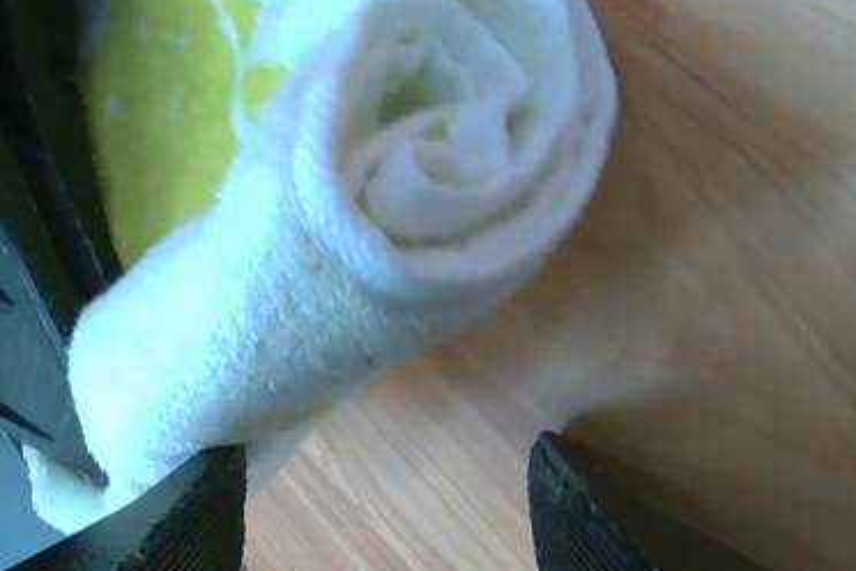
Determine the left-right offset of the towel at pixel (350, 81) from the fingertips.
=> 4 millimeters left
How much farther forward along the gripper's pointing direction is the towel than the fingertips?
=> 13 millimeters
